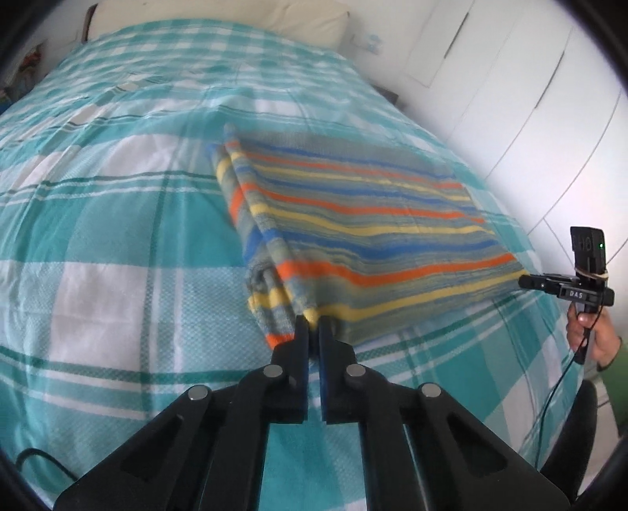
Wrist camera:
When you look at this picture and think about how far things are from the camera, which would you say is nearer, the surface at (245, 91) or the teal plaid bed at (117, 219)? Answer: teal plaid bed at (117, 219)
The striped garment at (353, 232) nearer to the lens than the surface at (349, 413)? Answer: nope
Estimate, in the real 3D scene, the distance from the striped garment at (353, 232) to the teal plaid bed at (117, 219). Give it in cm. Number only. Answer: 20.2
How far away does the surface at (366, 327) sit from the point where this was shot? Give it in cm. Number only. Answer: 15.7
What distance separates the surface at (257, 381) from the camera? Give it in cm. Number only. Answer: 7.1
